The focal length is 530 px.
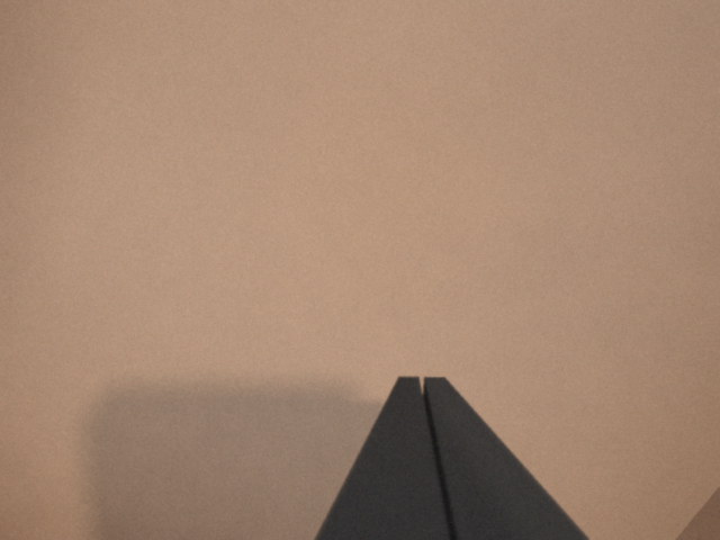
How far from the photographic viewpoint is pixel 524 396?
0.135 meters

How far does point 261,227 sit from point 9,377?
0.080 m

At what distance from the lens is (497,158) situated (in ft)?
0.381

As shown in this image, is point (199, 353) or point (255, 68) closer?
point (255, 68)

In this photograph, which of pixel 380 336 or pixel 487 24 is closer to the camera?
pixel 487 24

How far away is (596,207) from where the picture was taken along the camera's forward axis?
119mm

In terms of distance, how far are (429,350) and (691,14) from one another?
9.0cm

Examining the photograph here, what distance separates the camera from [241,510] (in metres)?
0.151

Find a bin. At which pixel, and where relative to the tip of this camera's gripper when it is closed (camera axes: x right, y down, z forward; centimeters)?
(353, 254), offset (-1.3, -2.7, 2.6)

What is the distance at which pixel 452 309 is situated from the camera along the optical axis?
12.8 centimetres

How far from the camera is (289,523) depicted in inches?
5.97

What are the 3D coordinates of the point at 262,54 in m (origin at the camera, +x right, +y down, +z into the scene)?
(-0.020, -0.045, 0.111)

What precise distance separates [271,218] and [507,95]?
0.058 meters

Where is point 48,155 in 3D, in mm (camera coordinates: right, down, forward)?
(-69, -25, 119)

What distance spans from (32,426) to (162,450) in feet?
0.116

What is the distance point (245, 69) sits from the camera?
11.2 centimetres

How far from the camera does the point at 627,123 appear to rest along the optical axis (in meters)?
0.113
